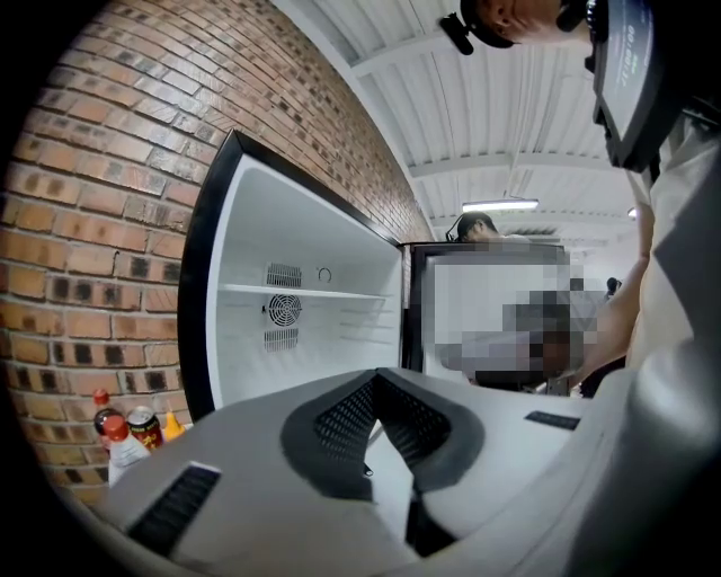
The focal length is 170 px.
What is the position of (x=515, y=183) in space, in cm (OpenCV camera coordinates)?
(196.2, -139.3, 172.0)

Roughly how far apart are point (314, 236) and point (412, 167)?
2.289 m

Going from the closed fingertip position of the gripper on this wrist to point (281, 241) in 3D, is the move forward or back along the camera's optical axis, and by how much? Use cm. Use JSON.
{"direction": "forward", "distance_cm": 18.3}

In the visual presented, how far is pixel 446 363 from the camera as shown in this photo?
356 millimetres

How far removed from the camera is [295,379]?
0.369 metres

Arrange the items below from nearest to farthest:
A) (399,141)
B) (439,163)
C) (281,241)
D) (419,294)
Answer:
(281,241) < (419,294) < (399,141) < (439,163)

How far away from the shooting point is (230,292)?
0.252 meters

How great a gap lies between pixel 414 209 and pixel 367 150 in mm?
1123

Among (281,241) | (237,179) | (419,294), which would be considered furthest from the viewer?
(419,294)

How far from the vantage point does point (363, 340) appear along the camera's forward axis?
0.440 metres

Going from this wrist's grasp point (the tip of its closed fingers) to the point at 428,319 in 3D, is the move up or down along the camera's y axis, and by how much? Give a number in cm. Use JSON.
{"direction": "down", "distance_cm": 2.9}

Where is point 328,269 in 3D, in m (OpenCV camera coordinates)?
(-0.126, -0.040, 0.473)

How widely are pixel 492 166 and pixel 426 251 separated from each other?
2.163 metres

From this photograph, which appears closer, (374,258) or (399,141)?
(374,258)

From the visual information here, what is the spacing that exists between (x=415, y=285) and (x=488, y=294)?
170 mm

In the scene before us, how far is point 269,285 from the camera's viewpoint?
1.076ft

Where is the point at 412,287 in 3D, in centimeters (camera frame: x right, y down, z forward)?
(9.5, 0.9, 39.4)

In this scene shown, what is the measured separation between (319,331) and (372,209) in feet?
2.766

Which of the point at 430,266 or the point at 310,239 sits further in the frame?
the point at 430,266

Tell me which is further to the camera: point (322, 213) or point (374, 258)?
point (374, 258)

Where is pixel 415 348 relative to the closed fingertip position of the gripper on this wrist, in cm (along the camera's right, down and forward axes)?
(9.0, 9.7, 26.5)

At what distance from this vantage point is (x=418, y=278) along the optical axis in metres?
0.393

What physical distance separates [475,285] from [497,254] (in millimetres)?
91

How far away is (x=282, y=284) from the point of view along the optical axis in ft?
1.161

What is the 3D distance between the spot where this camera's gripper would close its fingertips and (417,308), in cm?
29.1

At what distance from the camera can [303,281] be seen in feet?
1.333

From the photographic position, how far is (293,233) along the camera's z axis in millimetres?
268
